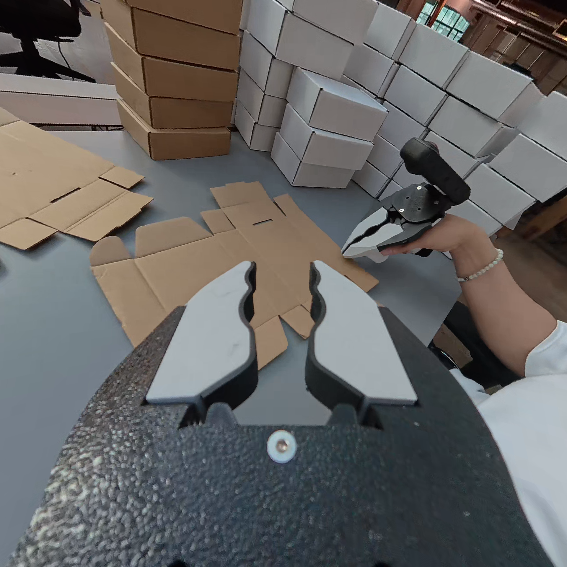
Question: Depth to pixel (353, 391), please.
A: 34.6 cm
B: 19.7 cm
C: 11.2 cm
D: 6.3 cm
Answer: D

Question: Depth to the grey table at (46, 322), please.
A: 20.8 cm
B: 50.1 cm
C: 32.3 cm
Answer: A

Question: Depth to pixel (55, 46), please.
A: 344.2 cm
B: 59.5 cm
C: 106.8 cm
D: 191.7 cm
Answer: D

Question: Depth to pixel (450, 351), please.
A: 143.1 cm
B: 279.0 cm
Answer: A

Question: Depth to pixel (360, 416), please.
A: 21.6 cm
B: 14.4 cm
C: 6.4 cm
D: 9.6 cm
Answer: C

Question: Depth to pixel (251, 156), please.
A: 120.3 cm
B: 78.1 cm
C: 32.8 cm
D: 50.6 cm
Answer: D

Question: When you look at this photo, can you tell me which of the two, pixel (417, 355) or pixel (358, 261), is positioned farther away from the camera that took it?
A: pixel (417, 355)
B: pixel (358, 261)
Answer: B

